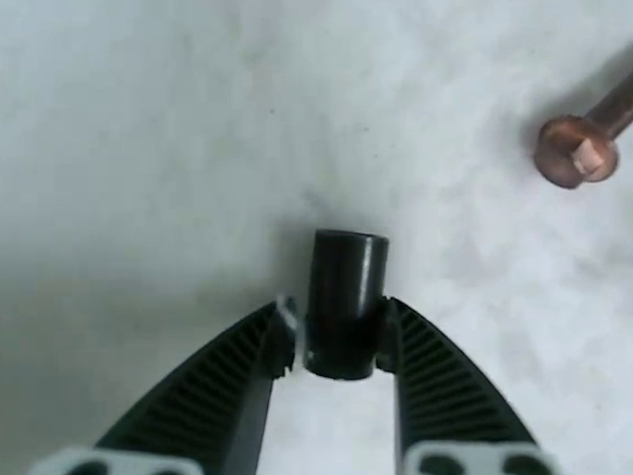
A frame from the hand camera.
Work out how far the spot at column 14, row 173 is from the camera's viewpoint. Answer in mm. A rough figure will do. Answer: 109 millimetres
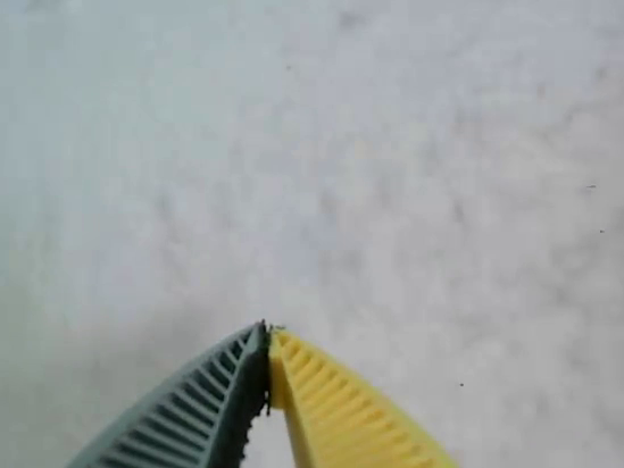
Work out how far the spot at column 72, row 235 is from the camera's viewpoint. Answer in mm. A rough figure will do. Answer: 180 millimetres
